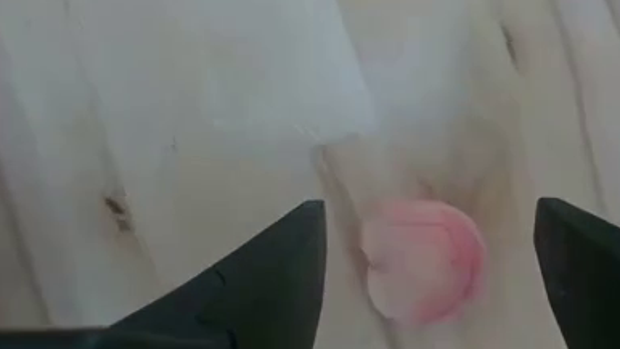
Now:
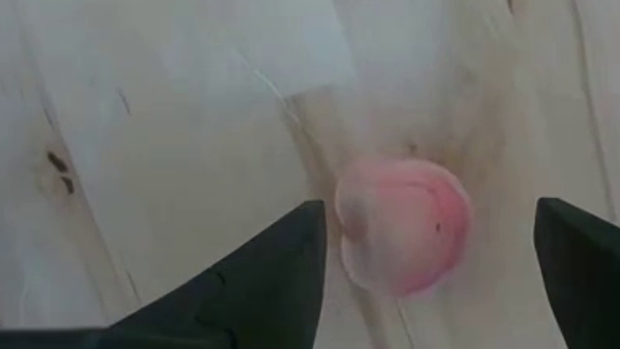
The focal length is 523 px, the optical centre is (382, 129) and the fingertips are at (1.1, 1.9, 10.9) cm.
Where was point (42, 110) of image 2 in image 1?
[101, 161]
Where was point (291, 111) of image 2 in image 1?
[320, 159]
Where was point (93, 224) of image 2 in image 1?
[146, 259]
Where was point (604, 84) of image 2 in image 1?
[601, 130]
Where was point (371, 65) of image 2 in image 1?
[391, 117]
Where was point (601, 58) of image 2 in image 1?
[598, 107]
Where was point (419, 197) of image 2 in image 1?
[436, 234]
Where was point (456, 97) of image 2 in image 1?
[468, 144]
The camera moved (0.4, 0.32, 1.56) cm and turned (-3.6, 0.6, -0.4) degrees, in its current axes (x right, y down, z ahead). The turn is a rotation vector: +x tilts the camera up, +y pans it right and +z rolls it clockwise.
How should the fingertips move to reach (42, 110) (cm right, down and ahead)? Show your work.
In image 1: (101, 161)
Lens distortion: small
With the camera's turn undone = (101, 161) rotated by (3.6, -0.6, 0.4) degrees = (94, 126)
Disparity in x = 94 − 42 = 52 px
Pixels from centre = 94 − 382 = -288 px
Depth = (focal length × move right − pixels from centre × move ahead) / disparity = (523 × 0.4 − (-288) × 1.56) / 52 = (209.2 − (-449.28)) / 52 = 658.48 / 52 = 12.7 cm
Right of the camera = (x − centre x) × depth / focal length = (42 − 382) × 12.7 / 523 = -8.3 cm
Down from the camera = (y − centre y) × depth / focal length = (110 − 129) × 12.7 / 523 = -0.5 cm
Offset = (right, down, depth) − fingertips = (-8.3, -0.5, 12.7) − (1.1, 1.9, 10.9) = (-9.4, -2.4, 1.8) cm
Between the fingers? no
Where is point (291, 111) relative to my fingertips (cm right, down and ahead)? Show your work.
In image 1: (320, 159)
Lens distortion: small
With the camera's turn undone = (320, 159) rotated by (3.6, -0.6, 0.4) degrees = (314, 126)
Disparity in x = 314 − 291 = 23 px
Pixels from centre = 314 − 382 = -68 px
Depth = (focal length × move right − pixels from centre × move ahead) / disparity = (523 × 0.4 − (-68) × 1.56) / 23 = (209.2 − (-106.08)) / 23 = 315.28 / 23 = 13.7 cm
Right of the camera = (x − centre x) × depth / focal length = (291 − 382) × 13.7 / 523 = -2.4 cm
Down from the camera = (y − centre y) × depth / focal length = (111 − 129) × 13.7 / 523 = -0.5 cm
Offset = (right, down, depth) − fingertips = (-2.4, -0.5, 13.7) − (1.1, 1.9, 10.9) = (-3.5, -2.4, 2.8) cm
Between the fingers? no
